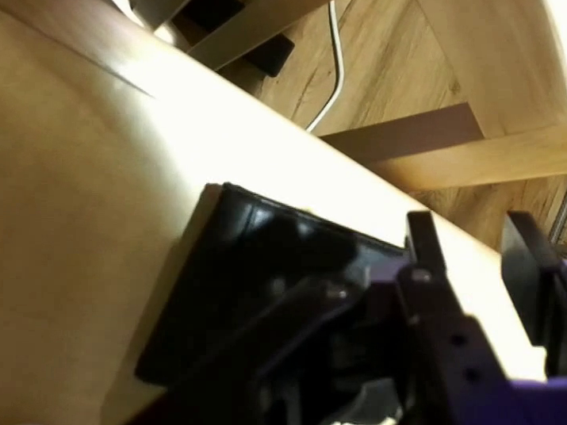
Q: Which one is closer up, the surface at <450, 119> or the surface at <32, 253>?
A: surface at <32, 253>
Q: ok so the surface at <337, 82> and the surface at <1, 380>, which one is further away from the camera in this shot
A: surface at <337, 82>
Q: Tell me the distance between the surface at <32, 253> and the surface at <337, 82>. (Unit: cm) Just the number.
A: 100.5
Q: So how far away from us is the surface at <7, 206> in this picture? (Unit: cm) Just the number.
A: 22.8
